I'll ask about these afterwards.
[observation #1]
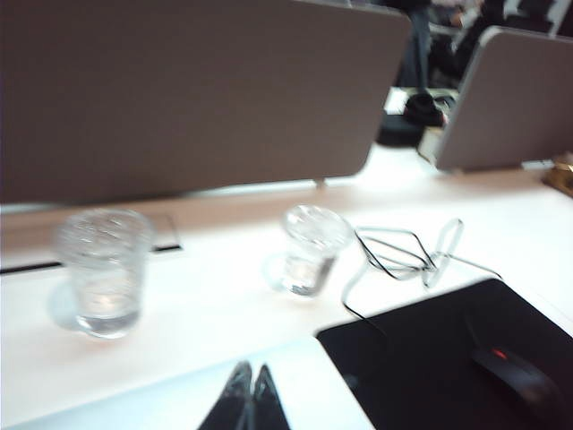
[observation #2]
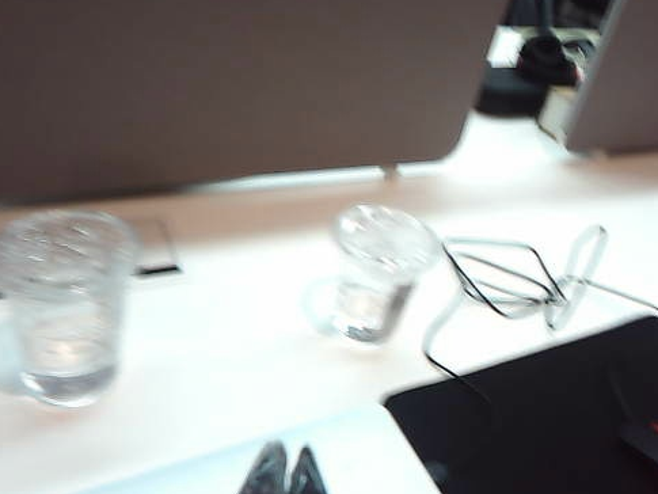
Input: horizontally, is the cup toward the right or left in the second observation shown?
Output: Left.
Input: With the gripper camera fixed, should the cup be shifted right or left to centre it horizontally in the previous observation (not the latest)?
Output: Right.
